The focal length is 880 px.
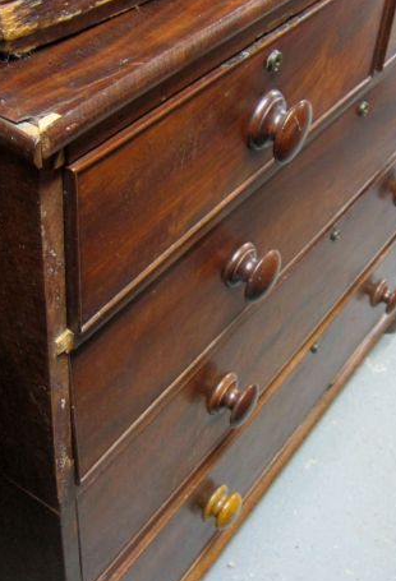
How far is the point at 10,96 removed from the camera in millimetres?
488

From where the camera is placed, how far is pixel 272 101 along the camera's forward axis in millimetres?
699

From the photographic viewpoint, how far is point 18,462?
726mm

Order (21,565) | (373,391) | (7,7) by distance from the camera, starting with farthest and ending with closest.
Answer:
(373,391), (21,565), (7,7)

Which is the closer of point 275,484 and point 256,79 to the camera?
point 256,79

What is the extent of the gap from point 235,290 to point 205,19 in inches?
12.6

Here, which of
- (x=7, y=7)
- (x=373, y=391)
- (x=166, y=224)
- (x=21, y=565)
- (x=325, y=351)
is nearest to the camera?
(x=7, y=7)

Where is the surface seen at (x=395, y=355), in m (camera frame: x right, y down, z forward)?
(0.37, 0.12, 1.65)

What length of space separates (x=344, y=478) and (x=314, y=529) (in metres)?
0.12

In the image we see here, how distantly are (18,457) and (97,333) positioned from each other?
144mm

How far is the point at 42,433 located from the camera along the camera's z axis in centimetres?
67

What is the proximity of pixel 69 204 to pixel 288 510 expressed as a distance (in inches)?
37.3

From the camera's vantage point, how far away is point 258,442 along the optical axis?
1167 mm

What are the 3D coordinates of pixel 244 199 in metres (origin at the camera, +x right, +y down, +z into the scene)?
(0.04, -0.08, 0.76)

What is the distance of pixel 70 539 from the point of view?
2.55 feet

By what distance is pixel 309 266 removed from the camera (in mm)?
1042

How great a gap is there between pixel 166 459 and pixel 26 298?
0.35 meters

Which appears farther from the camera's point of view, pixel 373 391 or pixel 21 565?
pixel 373 391

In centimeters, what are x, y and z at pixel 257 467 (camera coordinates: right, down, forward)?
(8, 25, 122)

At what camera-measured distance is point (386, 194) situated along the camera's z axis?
1.19 meters

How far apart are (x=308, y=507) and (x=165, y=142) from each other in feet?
3.01

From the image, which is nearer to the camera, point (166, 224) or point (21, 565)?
point (166, 224)

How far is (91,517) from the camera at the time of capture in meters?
0.79
